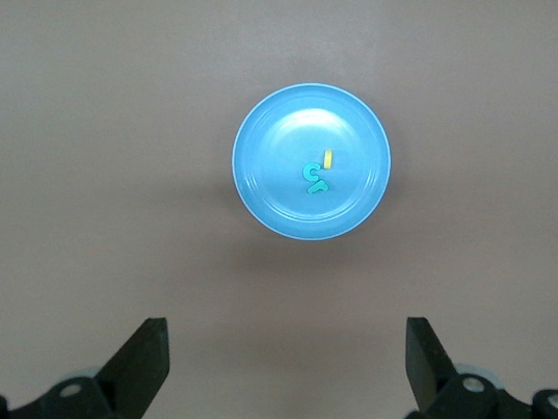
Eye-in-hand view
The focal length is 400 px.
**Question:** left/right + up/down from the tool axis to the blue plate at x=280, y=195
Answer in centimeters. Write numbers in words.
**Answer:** Left three centimetres, up zero centimetres

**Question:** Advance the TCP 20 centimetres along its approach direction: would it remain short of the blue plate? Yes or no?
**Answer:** Yes

